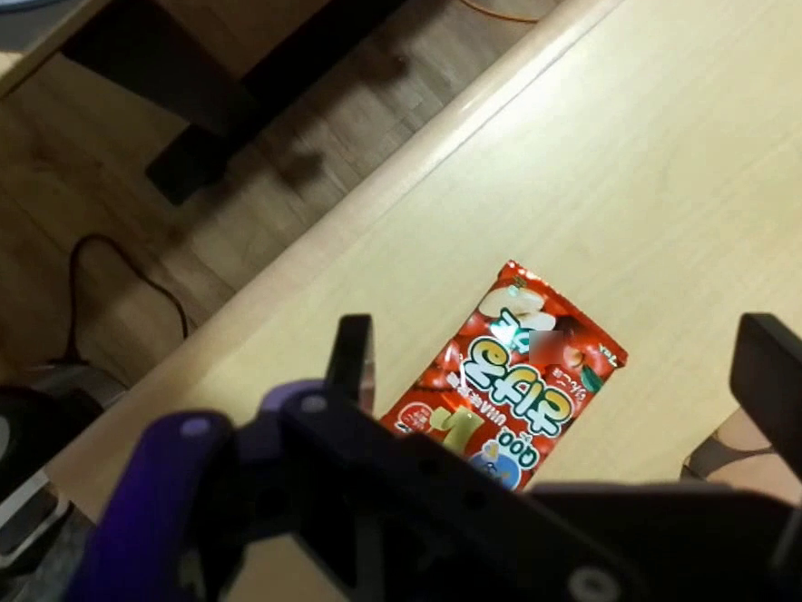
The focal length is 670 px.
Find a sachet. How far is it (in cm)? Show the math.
Pixel: (525, 371)
Edge pixels: (448, 340), (566, 433)
Size in pixels = √((566 - 448)² + (433 - 340)²) = 150 px
True size ≈ 9.5 cm
Depth = focal length × true size / size in pixels = 670 × 9.5 / 150 = 42.4 cm
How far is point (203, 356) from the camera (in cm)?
41.5
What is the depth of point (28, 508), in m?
0.970
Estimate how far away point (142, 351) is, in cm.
121.0
